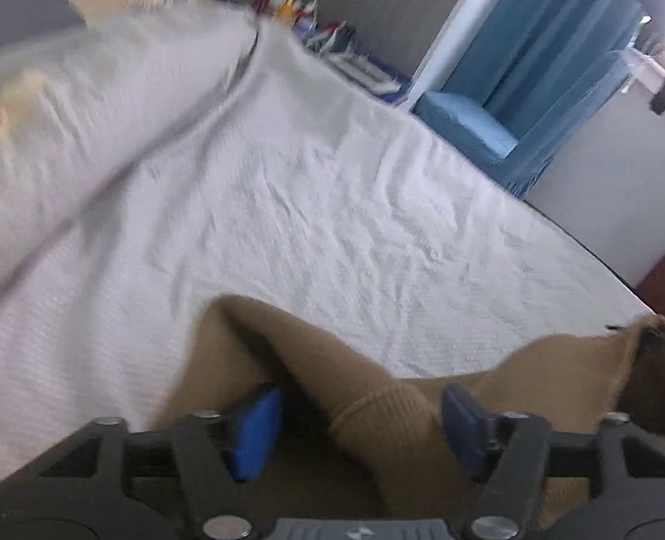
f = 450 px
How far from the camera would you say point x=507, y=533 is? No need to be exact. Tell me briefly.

0.05 m, roughly.

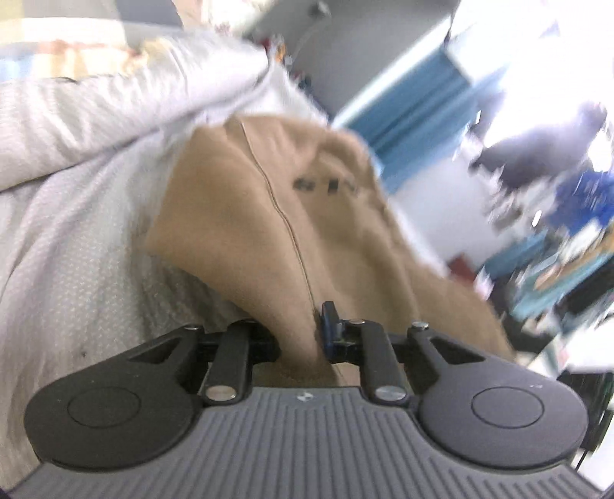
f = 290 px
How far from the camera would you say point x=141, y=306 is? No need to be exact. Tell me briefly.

0.21 m, roughly.

